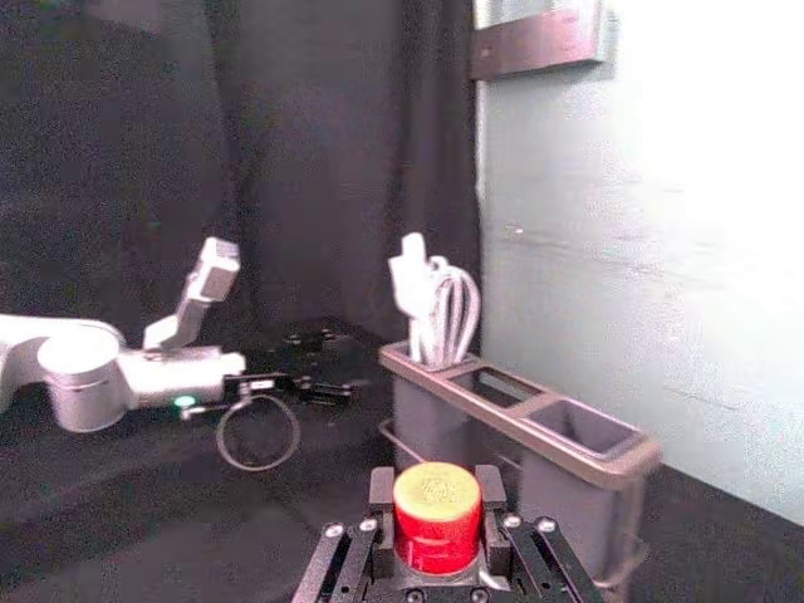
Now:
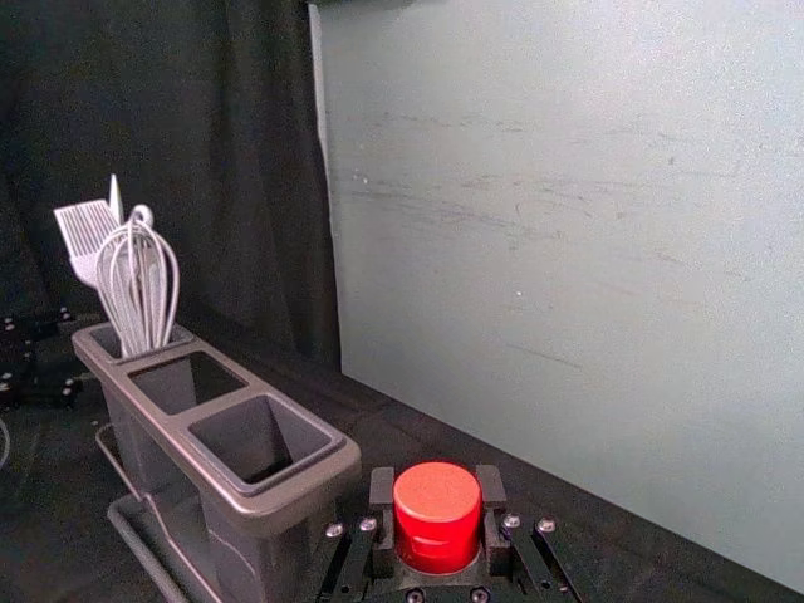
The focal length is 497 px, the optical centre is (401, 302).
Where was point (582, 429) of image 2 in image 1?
[739, 472]
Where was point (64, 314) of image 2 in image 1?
[326, 334]
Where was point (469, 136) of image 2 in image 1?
[630, 194]
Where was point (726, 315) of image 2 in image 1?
out of view
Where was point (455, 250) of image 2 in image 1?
[609, 296]
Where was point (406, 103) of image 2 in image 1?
[567, 164]
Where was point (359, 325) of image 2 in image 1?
[502, 361]
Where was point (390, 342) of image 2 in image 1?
[533, 378]
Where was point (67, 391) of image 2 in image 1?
[346, 393]
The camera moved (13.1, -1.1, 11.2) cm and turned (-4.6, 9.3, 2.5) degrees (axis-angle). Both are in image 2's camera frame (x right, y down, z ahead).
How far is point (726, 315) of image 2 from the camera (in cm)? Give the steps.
In image 1: out of view, so can't triangulate
Depth by eye ≈ 57.3 cm
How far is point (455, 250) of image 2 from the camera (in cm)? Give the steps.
In image 1: (609, 296)
Lens distortion: small
With the camera's turn undone = (609, 296) rotated by (4.6, -9.3, -2.5) degrees = (519, 250)
Shift in x = 519 - 455 = 64 px
Pixels from centre = 519 - 401 = 118 px
Depth = (focal length · move right - pixels from centre · move ahead) / shift = (497 · 13.1 - 118 · 11.2) / 64 = (6510.7 - 1321.6) / 64 = 5189.1 / 64 = 81.1 cm
